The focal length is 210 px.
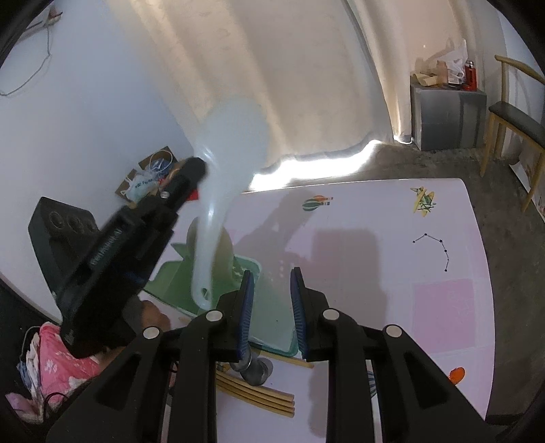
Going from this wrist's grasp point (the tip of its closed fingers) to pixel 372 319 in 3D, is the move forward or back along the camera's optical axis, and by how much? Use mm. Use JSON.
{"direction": "forward", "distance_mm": 92}

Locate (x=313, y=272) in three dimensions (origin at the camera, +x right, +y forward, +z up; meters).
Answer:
(0.063, 0.298, -0.071)

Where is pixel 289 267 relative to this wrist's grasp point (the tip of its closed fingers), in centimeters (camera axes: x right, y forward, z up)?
(2.8, 19.0, -3.1)

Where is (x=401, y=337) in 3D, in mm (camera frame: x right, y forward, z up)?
(50, 61, -43)

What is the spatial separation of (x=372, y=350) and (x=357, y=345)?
0.011 m

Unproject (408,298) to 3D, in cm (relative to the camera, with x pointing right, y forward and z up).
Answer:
(17.7, 21.6, -9.6)

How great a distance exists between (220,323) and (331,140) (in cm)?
132.3

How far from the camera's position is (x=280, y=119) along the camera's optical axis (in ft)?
3.820

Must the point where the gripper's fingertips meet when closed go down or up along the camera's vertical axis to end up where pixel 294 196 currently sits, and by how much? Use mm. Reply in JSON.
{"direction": "up", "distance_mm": 93}

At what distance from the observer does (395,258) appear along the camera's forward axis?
0.849 feet

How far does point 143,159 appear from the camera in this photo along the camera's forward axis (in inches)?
54.52

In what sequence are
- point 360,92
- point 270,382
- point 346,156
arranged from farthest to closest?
point 346,156, point 360,92, point 270,382

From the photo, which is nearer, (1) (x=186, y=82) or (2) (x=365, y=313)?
(2) (x=365, y=313)

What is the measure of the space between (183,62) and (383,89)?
3.941ft

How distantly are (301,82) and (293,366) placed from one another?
1225mm

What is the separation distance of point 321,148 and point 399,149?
0.524 m

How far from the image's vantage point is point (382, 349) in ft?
0.200

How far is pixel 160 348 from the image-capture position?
6.1 cm

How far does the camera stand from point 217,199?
142 millimetres

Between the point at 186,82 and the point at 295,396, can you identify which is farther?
the point at 186,82

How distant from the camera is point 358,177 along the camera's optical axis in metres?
1.134

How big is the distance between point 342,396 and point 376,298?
0.761 ft

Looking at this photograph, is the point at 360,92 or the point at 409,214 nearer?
the point at 409,214

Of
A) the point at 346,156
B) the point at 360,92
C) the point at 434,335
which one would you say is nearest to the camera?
the point at 434,335

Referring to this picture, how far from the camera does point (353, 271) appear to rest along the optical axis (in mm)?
274

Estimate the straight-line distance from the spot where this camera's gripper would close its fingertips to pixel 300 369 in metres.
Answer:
0.170

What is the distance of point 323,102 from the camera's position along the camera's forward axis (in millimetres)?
1034
